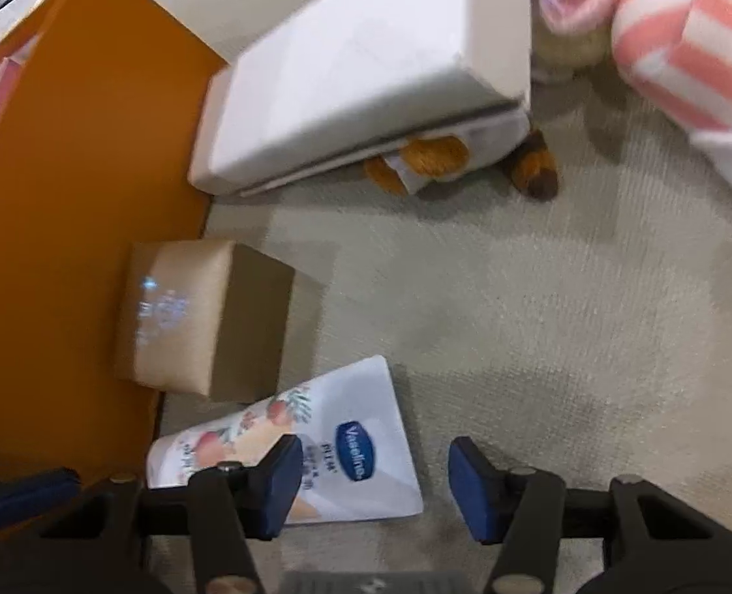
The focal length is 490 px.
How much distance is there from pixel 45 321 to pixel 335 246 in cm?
12.0

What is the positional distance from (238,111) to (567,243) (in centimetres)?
13.5

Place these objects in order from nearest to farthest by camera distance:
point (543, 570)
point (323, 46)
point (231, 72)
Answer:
point (543, 570) < point (323, 46) < point (231, 72)

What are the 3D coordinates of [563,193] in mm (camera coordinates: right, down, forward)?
(72, -39, 169)

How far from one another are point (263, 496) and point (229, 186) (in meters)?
0.149

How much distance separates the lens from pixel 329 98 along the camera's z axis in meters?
0.136

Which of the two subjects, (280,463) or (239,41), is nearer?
(280,463)

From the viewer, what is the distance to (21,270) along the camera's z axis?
146 millimetres

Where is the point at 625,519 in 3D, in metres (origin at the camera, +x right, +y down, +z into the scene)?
(0.043, 0.036, 0.067)

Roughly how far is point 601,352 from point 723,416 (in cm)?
5.1

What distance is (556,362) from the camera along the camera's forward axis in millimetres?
156

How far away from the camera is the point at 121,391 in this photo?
192mm

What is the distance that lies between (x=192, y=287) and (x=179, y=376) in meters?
0.033

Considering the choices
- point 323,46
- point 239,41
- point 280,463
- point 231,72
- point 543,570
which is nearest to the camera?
point 543,570

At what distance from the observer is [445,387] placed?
6.63 inches

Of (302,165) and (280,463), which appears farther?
(302,165)

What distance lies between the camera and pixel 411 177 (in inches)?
6.43

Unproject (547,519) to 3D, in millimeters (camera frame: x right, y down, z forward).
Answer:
(30, 37, 71)

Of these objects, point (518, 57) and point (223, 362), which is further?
point (223, 362)

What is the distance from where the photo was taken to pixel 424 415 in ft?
0.555

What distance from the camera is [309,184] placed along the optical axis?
0.210 m

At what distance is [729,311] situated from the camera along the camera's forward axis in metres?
0.136

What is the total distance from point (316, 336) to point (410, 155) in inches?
3.26
